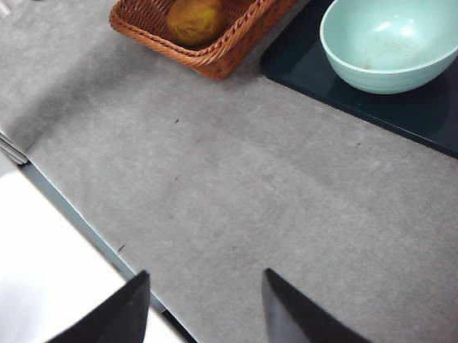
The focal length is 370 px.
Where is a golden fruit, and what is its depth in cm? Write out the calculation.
Location: (196, 19)
Opposite edges: (167, 23), (225, 23)
Span in pixels = 225 − 167 = 58 px
Real span ≈ 6.9 cm
Distance = focal length × real span / span in pixels = 370 × 6.9 / 58 = 44.0 cm
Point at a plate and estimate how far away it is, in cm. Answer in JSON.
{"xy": [425, 110], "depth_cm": 32.7}
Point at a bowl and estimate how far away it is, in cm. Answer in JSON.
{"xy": [389, 41], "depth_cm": 36.7}
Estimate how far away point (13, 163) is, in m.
0.488
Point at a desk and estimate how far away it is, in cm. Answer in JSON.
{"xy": [222, 187], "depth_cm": 36.5}
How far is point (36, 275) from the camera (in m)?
0.394
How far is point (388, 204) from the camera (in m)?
0.305
